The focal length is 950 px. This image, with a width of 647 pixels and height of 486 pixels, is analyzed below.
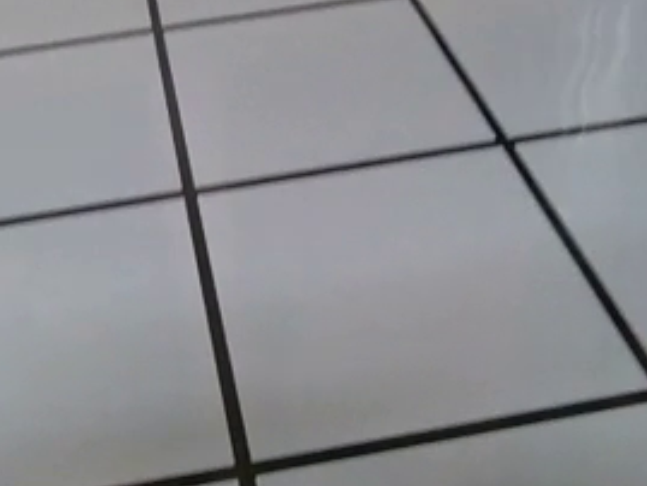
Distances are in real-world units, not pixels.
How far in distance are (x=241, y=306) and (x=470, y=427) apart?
0.221 feet

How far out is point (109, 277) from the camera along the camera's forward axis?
0.26 metres

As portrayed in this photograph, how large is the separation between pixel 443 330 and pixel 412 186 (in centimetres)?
5.8

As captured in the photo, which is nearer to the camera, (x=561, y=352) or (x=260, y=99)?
(x=561, y=352)

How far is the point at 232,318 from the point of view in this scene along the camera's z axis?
0.827ft

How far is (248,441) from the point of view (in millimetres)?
224

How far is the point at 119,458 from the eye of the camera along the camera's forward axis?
220 millimetres

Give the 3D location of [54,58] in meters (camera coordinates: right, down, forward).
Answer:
(-0.102, -0.069, 0.348)

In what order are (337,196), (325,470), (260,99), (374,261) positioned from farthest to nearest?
(260,99)
(337,196)
(374,261)
(325,470)

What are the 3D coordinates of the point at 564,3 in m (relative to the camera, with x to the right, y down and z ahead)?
(0.092, -0.092, 0.370)

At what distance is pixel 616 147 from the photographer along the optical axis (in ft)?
1.00

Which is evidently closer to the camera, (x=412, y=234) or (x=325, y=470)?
(x=325, y=470)

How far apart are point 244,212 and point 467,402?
9.0 centimetres

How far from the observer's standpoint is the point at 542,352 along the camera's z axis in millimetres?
244

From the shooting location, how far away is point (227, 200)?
287 millimetres

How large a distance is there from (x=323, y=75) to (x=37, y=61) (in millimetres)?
108

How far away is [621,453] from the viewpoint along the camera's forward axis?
0.730 ft

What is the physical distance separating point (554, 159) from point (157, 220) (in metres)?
0.12

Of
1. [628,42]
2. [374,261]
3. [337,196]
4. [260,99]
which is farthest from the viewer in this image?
[628,42]

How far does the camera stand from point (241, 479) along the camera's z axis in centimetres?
21.6

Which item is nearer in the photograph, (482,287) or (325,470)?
(325,470)

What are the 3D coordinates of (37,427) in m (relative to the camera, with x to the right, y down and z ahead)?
(-0.069, 0.045, 0.226)

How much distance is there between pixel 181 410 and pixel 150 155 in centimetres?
10.3
